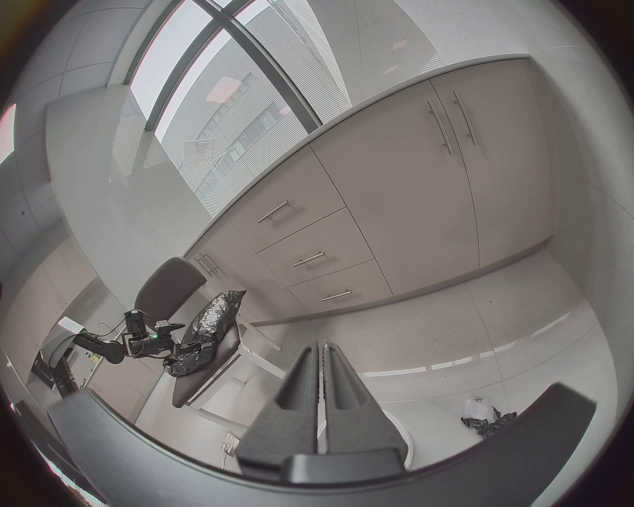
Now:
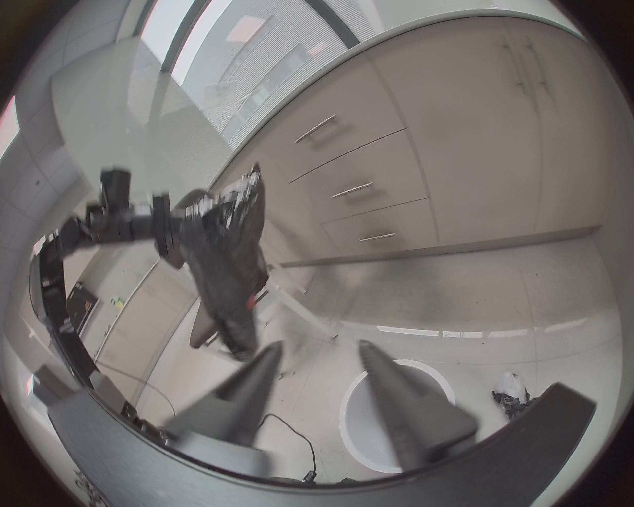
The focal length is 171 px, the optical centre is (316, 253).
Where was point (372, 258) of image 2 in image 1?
[339, 311]
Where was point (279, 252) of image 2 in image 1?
[252, 312]
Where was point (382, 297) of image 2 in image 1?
[349, 348]
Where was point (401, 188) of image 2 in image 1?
[349, 254]
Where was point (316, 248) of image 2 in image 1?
[285, 308]
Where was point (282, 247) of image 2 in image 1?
[255, 308]
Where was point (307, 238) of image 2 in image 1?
[276, 299]
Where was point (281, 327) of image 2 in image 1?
[258, 385]
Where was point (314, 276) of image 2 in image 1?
[287, 332]
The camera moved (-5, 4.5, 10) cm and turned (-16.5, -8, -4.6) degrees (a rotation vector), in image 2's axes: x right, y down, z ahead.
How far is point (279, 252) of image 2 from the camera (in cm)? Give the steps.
Match in image 1: (252, 312)
Lens distortion: small
Without the rotation = (252, 312) rotated by (16.5, 8, 4.6) degrees = (278, 255)
Disparity in y = 255 - 252 = 3 px, too small to triangulate
Depth by eye ≈ 109.2 cm
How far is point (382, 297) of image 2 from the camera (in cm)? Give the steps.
Match in image 1: (349, 348)
Lens distortion: too large to triangulate
Depth by eye ≈ 70.7 cm
